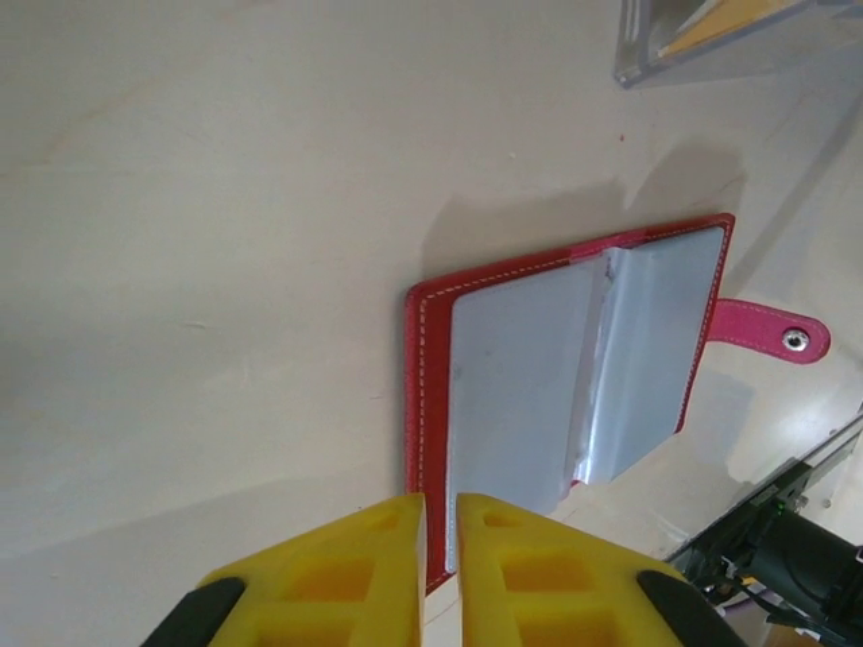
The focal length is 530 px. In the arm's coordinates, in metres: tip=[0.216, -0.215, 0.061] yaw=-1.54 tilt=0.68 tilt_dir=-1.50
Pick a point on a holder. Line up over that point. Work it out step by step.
Holder: pixel (567, 365)
Where the gripper would land: (320, 409)
Gap right in the image ~ 0.080 m
Gap up in the image ~ -0.011 m, ignoring height (the point only appears above the landing spot because of the viewpoint)
Image right, in the arm's axes = (cos(yaw), sin(yaw)) = (cos(-1.54), sin(-1.54)) = (0.031, -1.000)
Image up, in the arm's axes = (-sin(yaw), cos(yaw)) = (1.000, 0.031)
Move = gap right * image right + gap up * image up = 0.080 * (0.031, -1.000) + (-0.011) * (1.000, 0.031) = (-0.009, -0.080) m
Goal = tip + move = (0.216, -0.215) + (-0.009, -0.080) = (0.207, -0.295) m
Length of the move = sqrt((-0.009)**2 + (-0.080)**2) = 0.081 m
Lined up before moving (within 0.02 m)? 0.081 >= 0.02, so no
